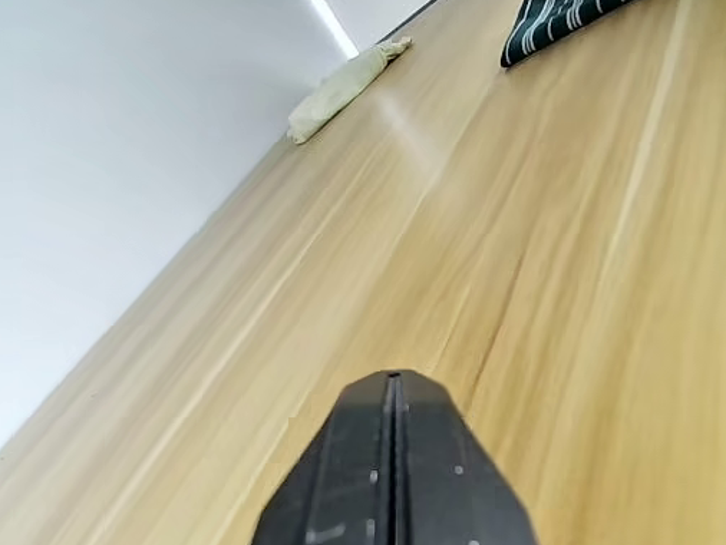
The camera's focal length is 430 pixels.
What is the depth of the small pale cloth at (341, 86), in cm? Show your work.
True size: about 20.9 cm
Endpoints: (287, 135), (392, 42)
Size in the image = sqrt((392 - 287)^2 + (135 - 42)^2) = 140 px
Depth = focal length * true size / size in the image = 430 * 20.9 / 140 = 64.2 cm
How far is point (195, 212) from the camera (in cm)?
75.1
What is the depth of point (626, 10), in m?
0.278
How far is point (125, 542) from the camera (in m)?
0.234
